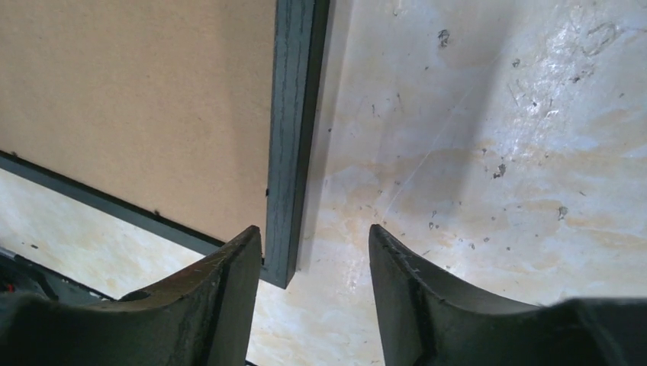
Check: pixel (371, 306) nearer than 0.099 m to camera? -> No.
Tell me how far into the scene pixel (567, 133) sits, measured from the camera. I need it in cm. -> 11.6
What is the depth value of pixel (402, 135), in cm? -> 13.9
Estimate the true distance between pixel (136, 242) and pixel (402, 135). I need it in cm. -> 24.1
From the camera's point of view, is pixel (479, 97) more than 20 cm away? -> No.
